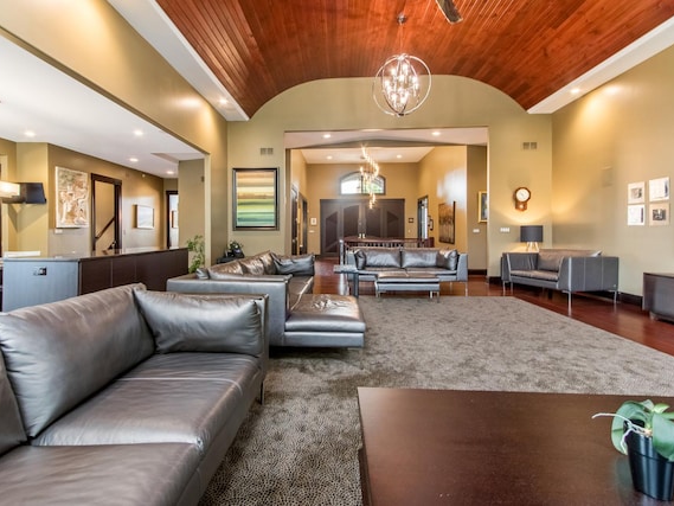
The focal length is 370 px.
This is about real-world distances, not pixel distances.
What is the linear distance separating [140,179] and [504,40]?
8411 millimetres

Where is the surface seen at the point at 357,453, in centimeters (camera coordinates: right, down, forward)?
(10, 99, 185)

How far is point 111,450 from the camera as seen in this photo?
1.13m

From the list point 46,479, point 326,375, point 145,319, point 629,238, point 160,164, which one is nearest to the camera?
point 46,479

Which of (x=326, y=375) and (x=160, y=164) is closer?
(x=326, y=375)

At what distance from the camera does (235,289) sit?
3.05m

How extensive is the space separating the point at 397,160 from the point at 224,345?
1286cm

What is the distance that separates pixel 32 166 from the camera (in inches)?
246

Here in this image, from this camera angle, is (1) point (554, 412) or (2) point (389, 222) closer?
(1) point (554, 412)

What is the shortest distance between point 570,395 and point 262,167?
7.29 m

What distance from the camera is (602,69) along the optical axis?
591 cm

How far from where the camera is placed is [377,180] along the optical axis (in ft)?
47.1

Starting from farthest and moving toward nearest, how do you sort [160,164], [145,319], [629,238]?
[160,164]
[629,238]
[145,319]

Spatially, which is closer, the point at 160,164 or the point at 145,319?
the point at 145,319

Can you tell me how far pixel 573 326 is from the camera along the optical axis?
4.51m

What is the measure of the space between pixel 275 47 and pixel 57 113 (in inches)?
131

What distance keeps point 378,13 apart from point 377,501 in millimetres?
6019

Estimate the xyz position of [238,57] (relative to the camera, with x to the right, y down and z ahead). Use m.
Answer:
(-1.53, -3.03, 5.70)

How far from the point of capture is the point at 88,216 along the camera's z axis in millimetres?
7341

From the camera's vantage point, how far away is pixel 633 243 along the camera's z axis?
5.88 metres

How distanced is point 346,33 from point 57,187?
5686 mm

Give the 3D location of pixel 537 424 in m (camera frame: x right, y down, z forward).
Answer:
(0.73, 0.63, 1.40)

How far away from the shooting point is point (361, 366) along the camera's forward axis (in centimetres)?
307
